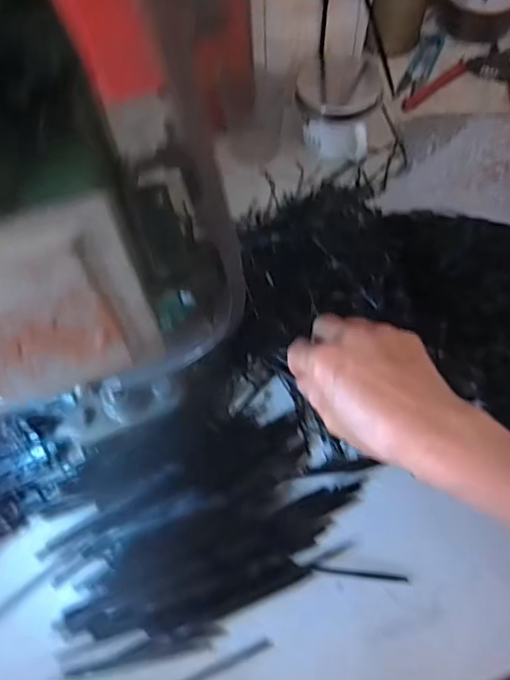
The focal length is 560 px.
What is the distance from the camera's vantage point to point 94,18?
0.121 metres

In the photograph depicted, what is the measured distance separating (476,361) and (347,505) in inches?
5.44

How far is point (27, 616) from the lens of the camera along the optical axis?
0.359 metres

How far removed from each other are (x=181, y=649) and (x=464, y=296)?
0.295 meters

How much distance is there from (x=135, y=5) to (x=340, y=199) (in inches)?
15.02

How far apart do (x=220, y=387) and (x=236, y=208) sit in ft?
0.558

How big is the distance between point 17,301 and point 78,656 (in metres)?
0.262

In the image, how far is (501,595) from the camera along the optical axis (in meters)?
0.346

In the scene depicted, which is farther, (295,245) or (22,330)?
(295,245)

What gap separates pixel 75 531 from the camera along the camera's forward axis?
380 mm

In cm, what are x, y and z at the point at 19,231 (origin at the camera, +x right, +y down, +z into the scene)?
(-7.2, -3.3, 17.0)

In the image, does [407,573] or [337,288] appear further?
[337,288]

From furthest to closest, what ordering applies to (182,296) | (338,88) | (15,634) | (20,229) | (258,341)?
(338,88) → (258,341) → (15,634) → (182,296) → (20,229)

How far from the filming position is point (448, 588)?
0.353m

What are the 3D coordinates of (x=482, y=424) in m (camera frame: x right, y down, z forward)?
(0.118, 0.043, 0.287)

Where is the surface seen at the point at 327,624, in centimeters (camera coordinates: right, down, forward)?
(4.5, 17.7, 35.0)

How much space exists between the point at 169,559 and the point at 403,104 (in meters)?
0.463

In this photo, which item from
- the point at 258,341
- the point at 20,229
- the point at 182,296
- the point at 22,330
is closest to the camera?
the point at 20,229

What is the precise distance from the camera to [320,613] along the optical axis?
0.353 meters

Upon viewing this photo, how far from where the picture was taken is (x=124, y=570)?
36.4 cm

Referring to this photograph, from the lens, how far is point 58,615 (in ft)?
1.175

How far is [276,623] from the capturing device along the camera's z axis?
35.1cm
